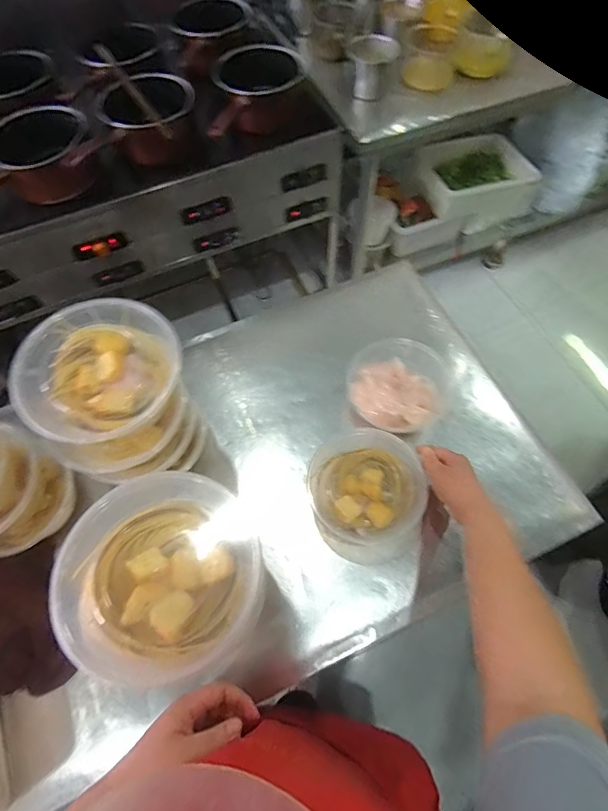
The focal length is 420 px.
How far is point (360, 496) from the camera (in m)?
0.613
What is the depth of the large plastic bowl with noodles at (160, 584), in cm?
38.1
